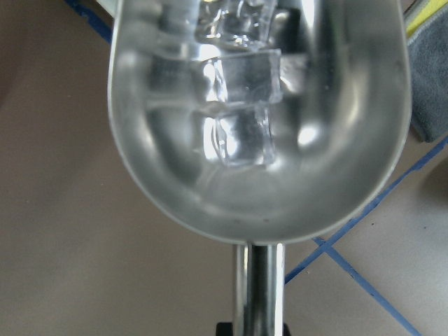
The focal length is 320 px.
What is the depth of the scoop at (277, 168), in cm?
10.2
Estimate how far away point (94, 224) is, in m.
0.315
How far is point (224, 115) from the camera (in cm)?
11.2
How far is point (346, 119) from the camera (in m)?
0.111
